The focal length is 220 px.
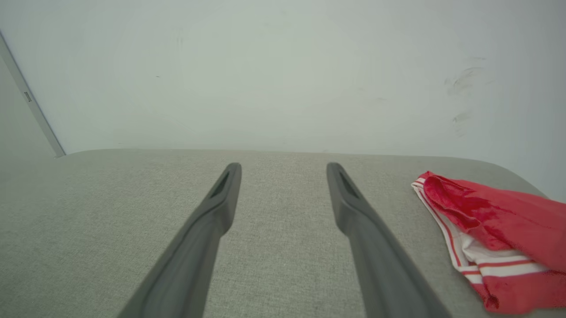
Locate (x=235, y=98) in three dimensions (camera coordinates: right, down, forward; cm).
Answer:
(-13.8, -17.3, 64.5)

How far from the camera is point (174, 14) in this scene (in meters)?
0.575

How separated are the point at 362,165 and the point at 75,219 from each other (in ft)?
1.566

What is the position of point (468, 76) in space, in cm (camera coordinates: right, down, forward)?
(44.6, -19.3, 50.0)

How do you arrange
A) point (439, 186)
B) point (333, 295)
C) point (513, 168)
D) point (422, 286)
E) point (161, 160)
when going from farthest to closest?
1. point (513, 168)
2. point (161, 160)
3. point (439, 186)
4. point (333, 295)
5. point (422, 286)

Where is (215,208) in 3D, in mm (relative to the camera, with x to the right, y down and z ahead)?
(-24, 19, 79)

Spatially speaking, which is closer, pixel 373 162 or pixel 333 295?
pixel 333 295

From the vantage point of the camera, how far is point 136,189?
375mm

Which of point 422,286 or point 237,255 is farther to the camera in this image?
point 237,255

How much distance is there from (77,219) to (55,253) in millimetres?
63

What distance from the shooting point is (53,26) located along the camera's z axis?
652mm

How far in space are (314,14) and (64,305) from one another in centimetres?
65.4

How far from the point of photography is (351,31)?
51.3cm

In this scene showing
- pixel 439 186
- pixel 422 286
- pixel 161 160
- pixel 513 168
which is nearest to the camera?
pixel 422 286

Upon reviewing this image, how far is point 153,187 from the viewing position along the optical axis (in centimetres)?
37.6

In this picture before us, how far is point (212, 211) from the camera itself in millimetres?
78

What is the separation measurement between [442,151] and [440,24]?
0.321 m

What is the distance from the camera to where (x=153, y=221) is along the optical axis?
11.71 inches

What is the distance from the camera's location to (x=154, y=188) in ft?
1.223

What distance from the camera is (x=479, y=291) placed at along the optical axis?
0.182 metres

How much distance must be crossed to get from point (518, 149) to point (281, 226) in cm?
69.8

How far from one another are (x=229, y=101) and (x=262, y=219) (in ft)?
1.518

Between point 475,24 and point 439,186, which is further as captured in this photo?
point 475,24
